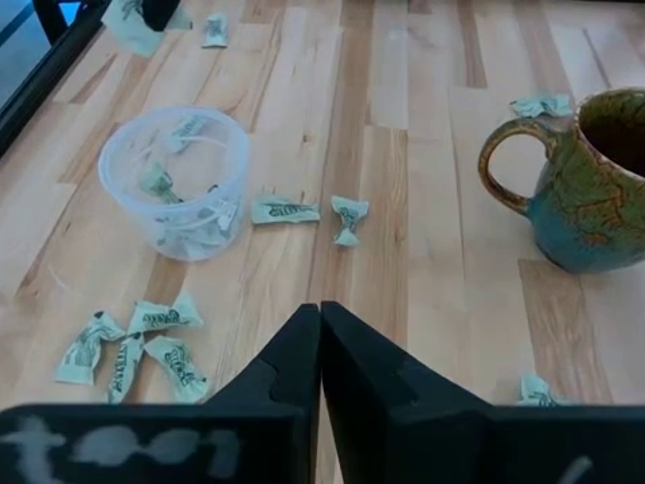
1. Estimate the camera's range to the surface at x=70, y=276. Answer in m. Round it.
The surface at x=70, y=276 lies at roughly 0.33 meters from the camera.
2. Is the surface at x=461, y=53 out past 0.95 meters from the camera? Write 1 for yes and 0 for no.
0
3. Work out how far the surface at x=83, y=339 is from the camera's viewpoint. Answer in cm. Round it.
Measured from the camera, the surface at x=83, y=339 is 29 centimeters away.
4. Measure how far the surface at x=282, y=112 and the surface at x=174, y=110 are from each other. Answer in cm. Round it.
The estimated distance from the surface at x=174, y=110 to the surface at x=282, y=112 is 16 centimeters.
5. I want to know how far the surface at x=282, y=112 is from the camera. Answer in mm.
The surface at x=282, y=112 lies at roughly 459 millimeters from the camera.
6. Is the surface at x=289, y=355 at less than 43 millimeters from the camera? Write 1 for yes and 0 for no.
0
